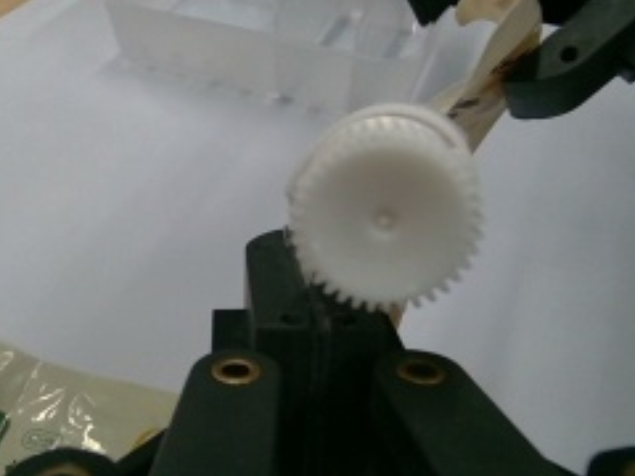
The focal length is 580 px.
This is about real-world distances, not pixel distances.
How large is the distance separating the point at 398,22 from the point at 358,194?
1.264ft

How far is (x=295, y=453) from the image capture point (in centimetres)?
8.2

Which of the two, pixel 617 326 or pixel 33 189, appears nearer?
pixel 617 326

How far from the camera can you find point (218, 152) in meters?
0.347

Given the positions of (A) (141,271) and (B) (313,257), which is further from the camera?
(A) (141,271)

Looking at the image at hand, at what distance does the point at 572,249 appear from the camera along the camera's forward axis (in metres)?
0.316

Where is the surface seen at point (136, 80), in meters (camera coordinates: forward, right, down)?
(0.393, -0.128, -0.111)

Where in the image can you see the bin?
(268, 19)

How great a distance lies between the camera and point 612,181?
0.356m

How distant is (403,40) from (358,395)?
0.396 m

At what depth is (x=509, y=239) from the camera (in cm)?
31.7

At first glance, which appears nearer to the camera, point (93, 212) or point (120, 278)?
point (120, 278)

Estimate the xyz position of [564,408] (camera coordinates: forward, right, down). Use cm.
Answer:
(25.3, 10.1, 7.1)

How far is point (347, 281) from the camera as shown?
7.7 centimetres

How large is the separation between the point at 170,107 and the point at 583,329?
270 millimetres

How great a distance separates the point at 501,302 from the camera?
0.288 m

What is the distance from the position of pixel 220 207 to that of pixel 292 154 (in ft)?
0.204

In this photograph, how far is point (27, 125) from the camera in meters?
0.350
